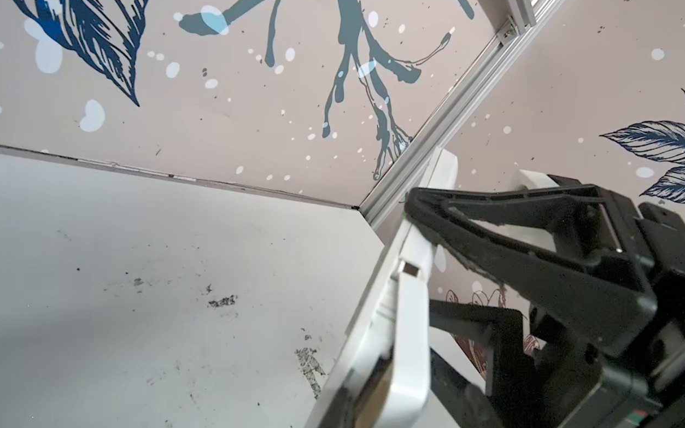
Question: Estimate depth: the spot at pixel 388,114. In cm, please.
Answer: The spot at pixel 388,114 sits about 58.4 centimeters away.

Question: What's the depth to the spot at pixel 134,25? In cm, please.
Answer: Close to 33.9 centimeters.

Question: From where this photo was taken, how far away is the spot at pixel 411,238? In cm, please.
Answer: Maybe 12.2 centimeters.

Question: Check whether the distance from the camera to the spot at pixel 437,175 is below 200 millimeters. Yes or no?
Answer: Yes

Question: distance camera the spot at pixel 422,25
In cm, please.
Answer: Somewhere near 49.4 centimeters.

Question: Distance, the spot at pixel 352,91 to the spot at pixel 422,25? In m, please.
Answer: Looks like 0.132 meters.

